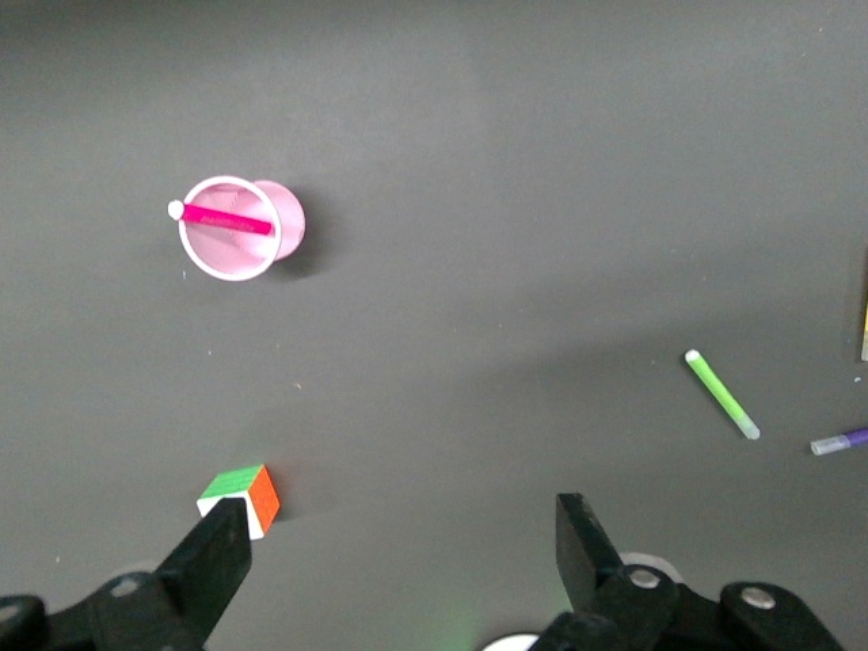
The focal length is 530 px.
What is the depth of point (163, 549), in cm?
67.2
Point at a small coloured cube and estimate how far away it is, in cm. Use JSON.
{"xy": [251, 484], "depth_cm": 59.4}
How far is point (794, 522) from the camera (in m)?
0.641
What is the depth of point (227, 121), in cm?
52.6
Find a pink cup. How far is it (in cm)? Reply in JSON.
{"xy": [227, 254], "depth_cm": 51.4}
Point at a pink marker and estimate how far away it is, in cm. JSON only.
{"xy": [204, 216], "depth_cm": 45.1}
